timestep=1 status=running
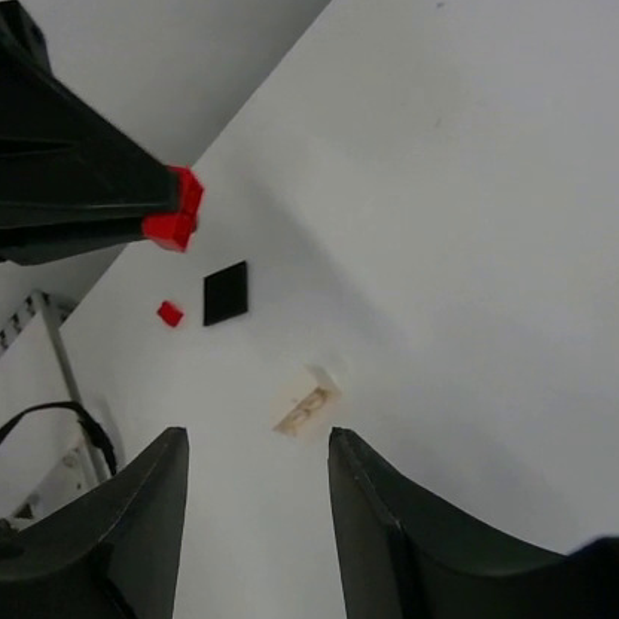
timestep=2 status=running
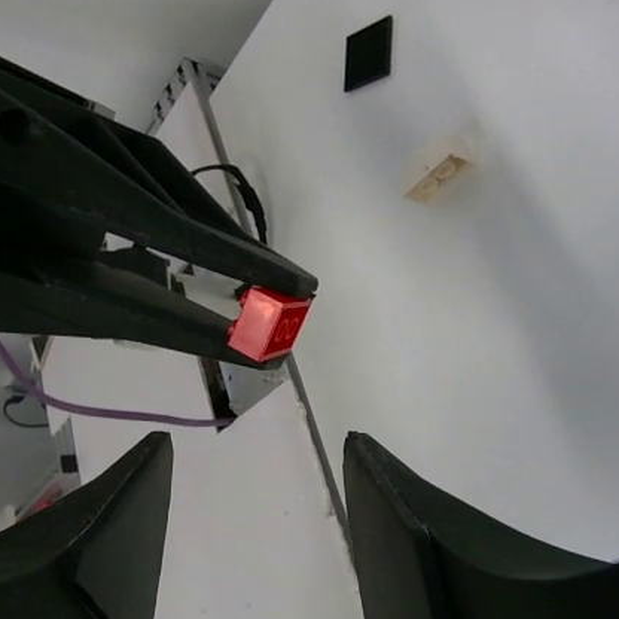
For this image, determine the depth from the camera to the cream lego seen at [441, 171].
40.4 cm
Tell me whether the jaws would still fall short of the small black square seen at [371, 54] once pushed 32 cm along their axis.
Yes
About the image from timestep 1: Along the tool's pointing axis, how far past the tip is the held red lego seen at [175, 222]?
7.3 cm
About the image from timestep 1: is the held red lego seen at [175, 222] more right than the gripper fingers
No
